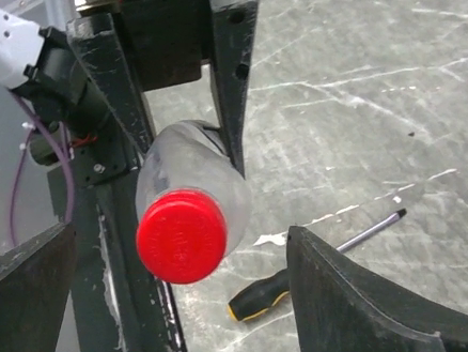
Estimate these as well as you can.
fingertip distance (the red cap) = 1.0 centimeters.
